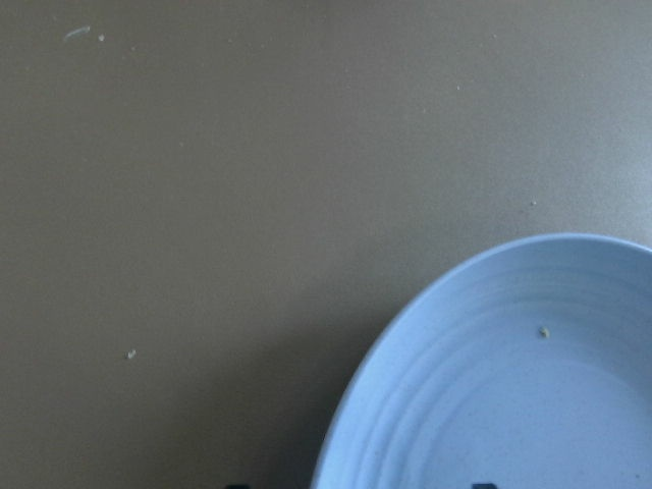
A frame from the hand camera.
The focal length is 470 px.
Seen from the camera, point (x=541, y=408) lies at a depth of 0.188 m.
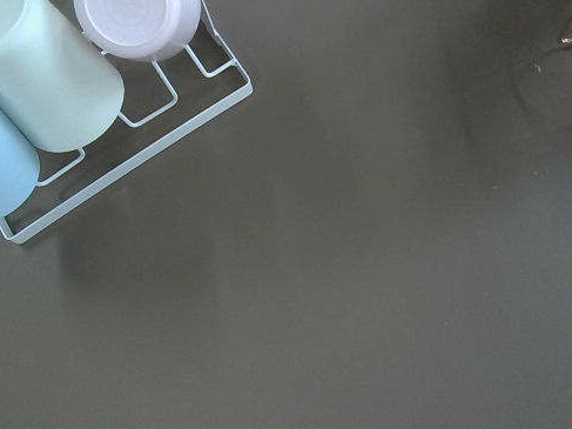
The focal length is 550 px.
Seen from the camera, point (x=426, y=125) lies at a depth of 0.428 m.
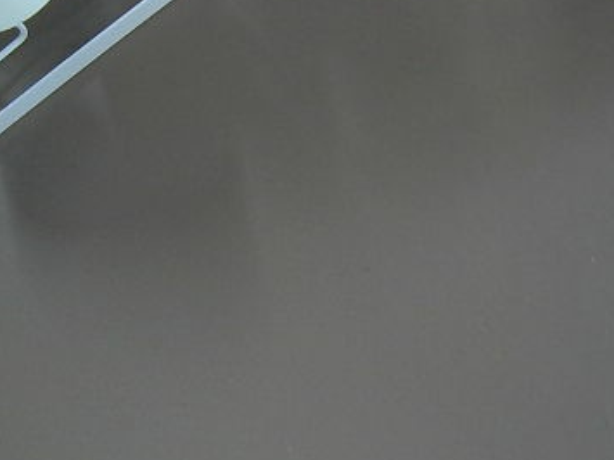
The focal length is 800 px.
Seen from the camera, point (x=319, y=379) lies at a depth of 0.391 m.
